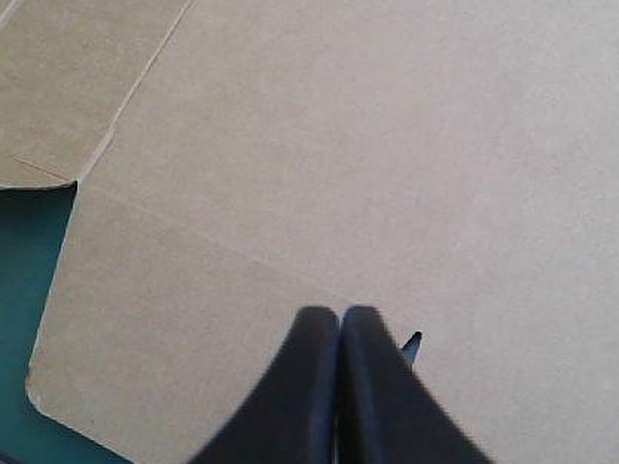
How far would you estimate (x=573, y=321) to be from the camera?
320mm

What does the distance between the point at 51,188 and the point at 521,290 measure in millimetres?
225

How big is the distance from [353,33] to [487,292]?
0.150 m

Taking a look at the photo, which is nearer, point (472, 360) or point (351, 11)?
point (472, 360)

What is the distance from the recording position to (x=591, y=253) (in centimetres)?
32.7

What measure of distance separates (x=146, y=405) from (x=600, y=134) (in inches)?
9.49

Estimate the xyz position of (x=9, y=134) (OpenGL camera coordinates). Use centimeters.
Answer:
(-15.4, 5.0, -38.1)

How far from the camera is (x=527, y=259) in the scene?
12.98 inches

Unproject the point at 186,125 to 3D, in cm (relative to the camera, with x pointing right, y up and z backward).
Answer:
(-6.2, 5.4, -37.2)

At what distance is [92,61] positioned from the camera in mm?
390

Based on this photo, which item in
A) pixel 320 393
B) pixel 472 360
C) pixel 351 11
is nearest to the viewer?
pixel 320 393

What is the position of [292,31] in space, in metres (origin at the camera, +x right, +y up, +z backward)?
(-0.009, 0.106, -0.381)

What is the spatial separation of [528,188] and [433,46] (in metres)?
0.088

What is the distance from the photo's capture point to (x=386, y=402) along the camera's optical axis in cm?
9.0

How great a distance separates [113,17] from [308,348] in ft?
1.117

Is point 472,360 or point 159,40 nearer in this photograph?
point 472,360

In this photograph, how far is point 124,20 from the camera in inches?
15.58

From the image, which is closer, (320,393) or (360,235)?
(320,393)

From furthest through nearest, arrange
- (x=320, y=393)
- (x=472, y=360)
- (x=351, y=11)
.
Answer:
(x=351, y=11) → (x=472, y=360) → (x=320, y=393)

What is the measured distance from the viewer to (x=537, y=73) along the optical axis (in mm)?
356

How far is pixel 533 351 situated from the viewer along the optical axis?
0.318m

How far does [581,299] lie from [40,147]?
0.270 meters

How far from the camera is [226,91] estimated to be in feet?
1.230
